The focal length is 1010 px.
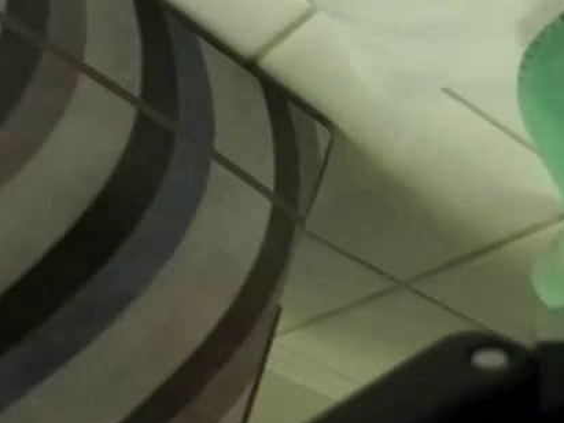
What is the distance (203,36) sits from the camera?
0.297 meters

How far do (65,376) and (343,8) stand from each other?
11.5 centimetres

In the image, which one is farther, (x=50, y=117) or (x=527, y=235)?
(x=527, y=235)

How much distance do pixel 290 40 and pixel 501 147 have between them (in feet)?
0.237

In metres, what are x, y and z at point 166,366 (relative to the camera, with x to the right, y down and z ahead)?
(-0.028, 0.039, 0.265)

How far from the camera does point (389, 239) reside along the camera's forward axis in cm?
37.6

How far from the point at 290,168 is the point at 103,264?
6.9cm

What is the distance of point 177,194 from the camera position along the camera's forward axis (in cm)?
27.5

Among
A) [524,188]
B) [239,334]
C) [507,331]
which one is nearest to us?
[239,334]

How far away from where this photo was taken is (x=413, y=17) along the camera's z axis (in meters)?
0.263

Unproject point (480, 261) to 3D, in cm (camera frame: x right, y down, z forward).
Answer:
(7.4, 1.9, 37.1)

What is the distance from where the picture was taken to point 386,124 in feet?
1.022

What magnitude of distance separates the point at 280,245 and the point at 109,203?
56mm

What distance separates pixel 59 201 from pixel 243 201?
54mm

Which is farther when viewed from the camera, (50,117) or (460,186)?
(460,186)

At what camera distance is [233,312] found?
0.282 meters

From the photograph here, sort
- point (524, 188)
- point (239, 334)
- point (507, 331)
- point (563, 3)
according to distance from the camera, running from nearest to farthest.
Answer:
point (563, 3), point (239, 334), point (524, 188), point (507, 331)

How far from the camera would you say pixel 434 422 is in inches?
4.18

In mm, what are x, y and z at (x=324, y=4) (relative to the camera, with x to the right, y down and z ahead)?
(12, -55, 270)

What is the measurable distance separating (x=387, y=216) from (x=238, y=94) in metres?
0.090

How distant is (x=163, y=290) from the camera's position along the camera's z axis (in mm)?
268

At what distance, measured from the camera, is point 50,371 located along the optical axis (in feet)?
0.810
